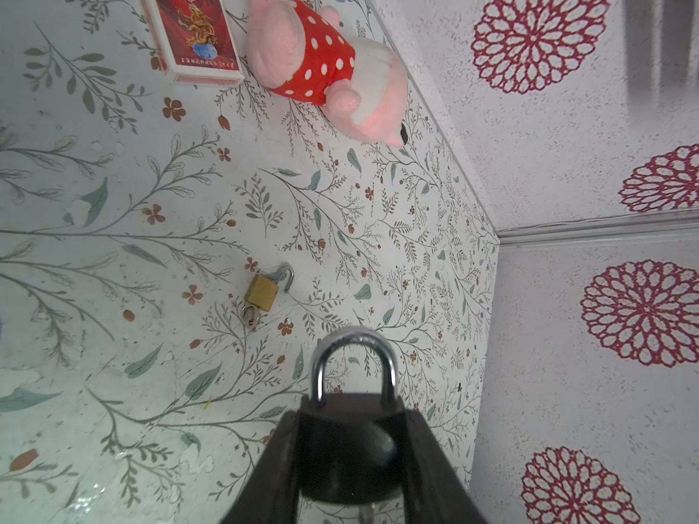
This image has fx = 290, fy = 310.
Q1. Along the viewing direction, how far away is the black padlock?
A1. 80 millimeters

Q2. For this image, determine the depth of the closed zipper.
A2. not in this picture

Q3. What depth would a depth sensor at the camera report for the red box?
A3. 224 millimeters

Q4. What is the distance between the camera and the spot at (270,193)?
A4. 289 millimeters

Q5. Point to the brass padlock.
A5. (262,293)

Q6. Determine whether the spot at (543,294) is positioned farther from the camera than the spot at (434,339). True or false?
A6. true

